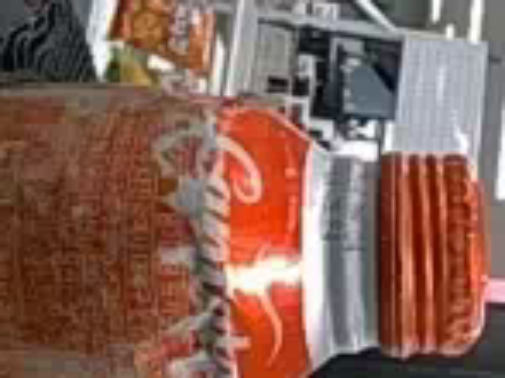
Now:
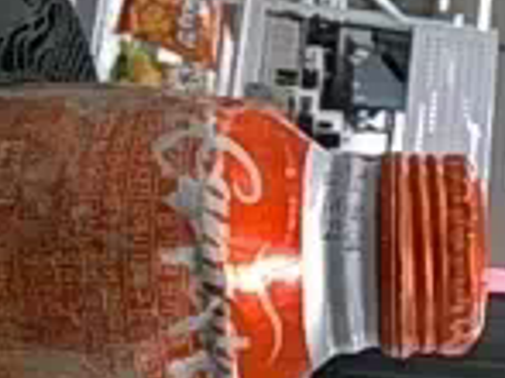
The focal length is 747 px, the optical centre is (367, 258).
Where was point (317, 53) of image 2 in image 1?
[309, 61]
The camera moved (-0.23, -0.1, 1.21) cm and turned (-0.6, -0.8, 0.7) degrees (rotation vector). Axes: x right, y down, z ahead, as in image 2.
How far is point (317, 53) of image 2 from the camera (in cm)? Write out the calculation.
Match in image 1: (309, 61)
Lens distortion: small
Corrected for the turn = (309, 61) rotated by (0.6, 0.8, -0.7) degrees = (317, 53)
Disparity in x = 317 - 317 = 0 px, too small to triangulate
Depth by eye ≈ 965.9 cm
